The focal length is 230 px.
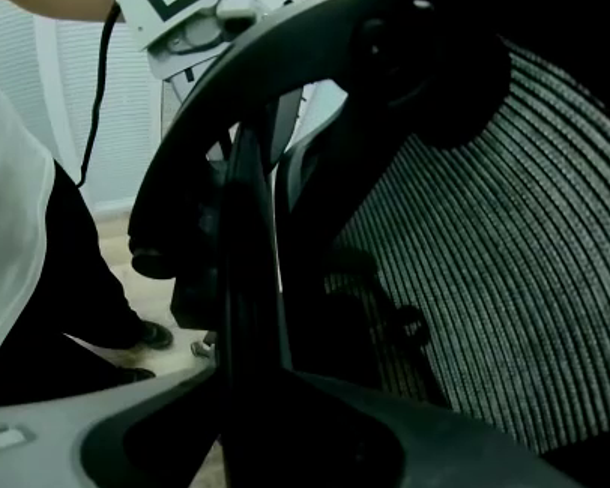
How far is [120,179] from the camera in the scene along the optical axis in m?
1.129

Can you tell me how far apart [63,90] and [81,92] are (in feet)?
0.309

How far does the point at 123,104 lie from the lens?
83.1 cm

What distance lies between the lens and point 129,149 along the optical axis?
1032mm

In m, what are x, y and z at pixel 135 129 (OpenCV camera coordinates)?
(-0.915, -0.679, 0.973)

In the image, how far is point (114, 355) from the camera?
817 mm

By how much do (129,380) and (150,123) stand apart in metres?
1.390

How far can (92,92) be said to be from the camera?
0.676 meters

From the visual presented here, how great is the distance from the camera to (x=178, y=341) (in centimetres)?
101.1

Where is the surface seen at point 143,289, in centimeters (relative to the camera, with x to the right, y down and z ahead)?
(-94.7, 27.1, 110.1)

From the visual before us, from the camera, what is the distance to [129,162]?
1091 millimetres

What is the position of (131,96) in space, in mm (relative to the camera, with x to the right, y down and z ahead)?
(-842, -798, 830)

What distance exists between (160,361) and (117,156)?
1.232 m

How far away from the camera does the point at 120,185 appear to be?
1158mm

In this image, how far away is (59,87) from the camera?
536 mm

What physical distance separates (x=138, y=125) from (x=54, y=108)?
0.471m
